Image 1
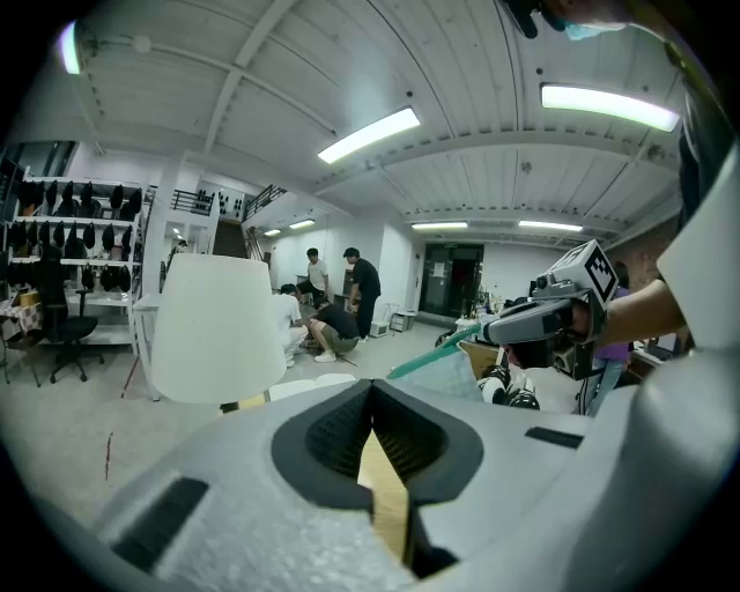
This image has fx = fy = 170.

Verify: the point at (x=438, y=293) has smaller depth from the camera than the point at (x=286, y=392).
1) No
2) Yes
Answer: 1)
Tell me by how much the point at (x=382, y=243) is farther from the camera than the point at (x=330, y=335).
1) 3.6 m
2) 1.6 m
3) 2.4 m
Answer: 2)
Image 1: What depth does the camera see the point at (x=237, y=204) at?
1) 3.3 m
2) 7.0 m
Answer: 2)
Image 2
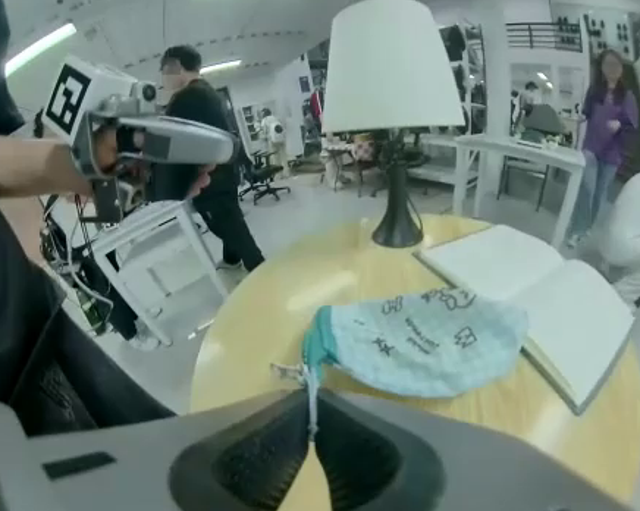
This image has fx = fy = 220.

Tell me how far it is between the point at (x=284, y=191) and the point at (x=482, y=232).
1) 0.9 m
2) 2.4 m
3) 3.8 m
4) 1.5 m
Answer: 3)
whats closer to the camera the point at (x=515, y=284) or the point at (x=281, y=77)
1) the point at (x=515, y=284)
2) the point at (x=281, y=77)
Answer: 1)
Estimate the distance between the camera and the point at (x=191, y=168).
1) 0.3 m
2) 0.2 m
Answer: 2)
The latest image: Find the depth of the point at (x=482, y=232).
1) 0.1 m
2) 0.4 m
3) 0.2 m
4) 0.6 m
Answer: 2)
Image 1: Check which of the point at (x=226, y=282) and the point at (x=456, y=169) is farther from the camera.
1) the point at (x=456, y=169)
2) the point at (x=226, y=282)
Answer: 1)
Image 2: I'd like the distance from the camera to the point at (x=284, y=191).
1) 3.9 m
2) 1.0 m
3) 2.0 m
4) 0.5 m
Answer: 1)
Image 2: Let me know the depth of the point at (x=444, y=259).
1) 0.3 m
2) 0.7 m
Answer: 1)
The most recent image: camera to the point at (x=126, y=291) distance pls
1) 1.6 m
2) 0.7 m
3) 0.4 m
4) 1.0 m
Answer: 4)
